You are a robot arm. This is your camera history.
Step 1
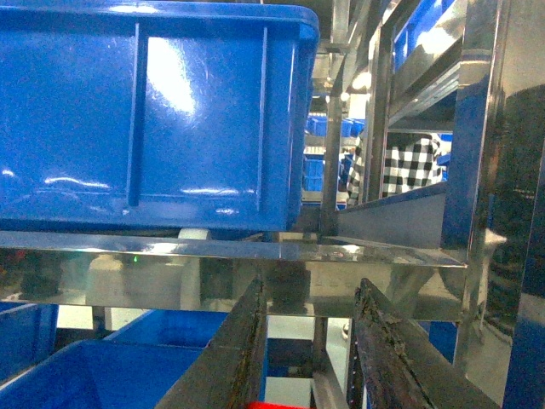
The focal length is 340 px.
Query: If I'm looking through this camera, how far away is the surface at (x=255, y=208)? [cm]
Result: 26.6 centimetres.
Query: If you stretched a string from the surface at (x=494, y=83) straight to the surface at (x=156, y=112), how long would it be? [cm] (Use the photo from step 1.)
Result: 22.8 centimetres.
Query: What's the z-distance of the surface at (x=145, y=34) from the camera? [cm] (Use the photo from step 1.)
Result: 25.9 centimetres.
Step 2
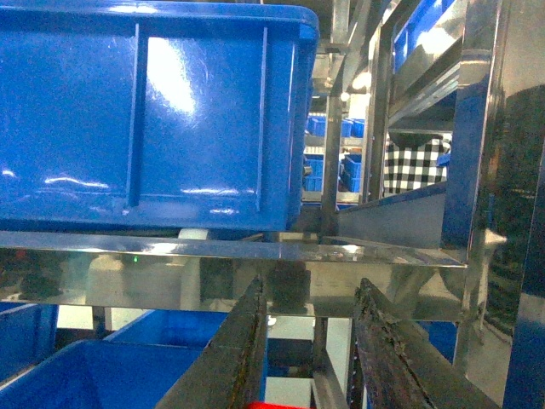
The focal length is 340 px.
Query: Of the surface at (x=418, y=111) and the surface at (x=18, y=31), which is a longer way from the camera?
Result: The surface at (x=418, y=111).
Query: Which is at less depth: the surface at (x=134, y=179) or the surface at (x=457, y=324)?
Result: The surface at (x=457, y=324).
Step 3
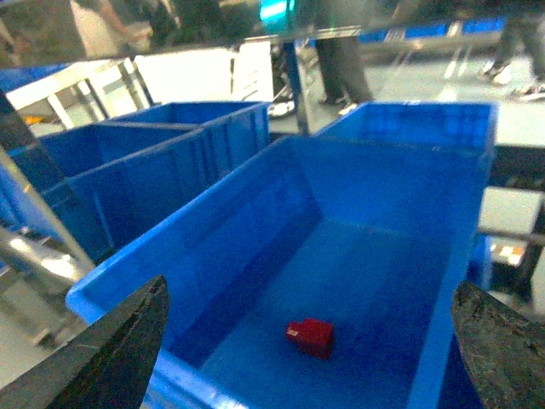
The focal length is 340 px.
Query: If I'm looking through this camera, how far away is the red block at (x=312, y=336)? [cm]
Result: 41.3 centimetres.
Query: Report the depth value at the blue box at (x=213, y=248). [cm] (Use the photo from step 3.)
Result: 48.5 centimetres.
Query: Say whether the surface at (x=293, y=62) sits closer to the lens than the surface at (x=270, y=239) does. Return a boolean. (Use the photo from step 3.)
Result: False
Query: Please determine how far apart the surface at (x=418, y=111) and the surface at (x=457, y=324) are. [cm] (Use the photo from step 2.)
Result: 61.9 centimetres.
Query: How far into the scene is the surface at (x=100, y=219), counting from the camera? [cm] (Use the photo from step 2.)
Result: 26.4 centimetres.
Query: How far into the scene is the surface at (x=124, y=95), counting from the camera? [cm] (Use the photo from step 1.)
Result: 26.0 centimetres.
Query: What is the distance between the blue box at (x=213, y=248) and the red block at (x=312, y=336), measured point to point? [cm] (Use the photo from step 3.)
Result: 18.2 centimetres.
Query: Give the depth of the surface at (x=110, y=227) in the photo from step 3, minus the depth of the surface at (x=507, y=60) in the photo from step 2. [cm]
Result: 47.7 centimetres.
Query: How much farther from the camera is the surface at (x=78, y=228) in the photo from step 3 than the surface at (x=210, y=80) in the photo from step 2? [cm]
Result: 21.2 centimetres.
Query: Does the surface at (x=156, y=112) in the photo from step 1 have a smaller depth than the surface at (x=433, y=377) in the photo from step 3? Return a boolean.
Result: False
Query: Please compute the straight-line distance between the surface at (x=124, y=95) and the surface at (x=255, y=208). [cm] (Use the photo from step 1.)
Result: 13.2 centimetres.
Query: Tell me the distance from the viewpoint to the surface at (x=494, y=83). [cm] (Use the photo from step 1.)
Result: 19.2 centimetres.
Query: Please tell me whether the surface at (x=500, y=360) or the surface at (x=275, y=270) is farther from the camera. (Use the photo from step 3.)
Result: The surface at (x=275, y=270).
